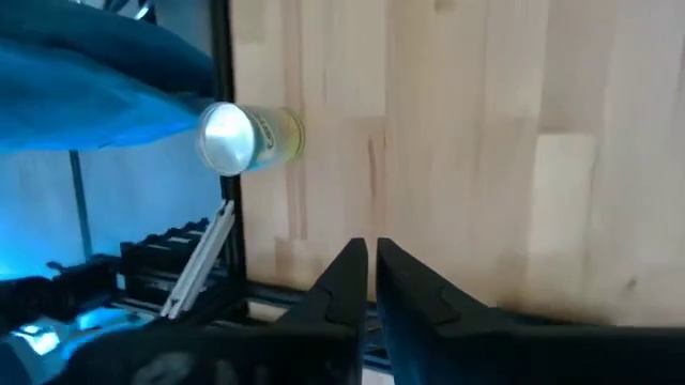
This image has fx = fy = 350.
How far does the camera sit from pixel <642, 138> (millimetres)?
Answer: 276 mm
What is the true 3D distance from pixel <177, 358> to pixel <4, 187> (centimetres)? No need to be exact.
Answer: 248 cm
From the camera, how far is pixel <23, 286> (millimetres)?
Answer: 473 mm
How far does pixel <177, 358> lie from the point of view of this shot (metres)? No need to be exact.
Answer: 0.03 m
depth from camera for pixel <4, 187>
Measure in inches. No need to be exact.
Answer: 71 in
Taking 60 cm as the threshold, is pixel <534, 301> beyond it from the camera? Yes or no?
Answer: No
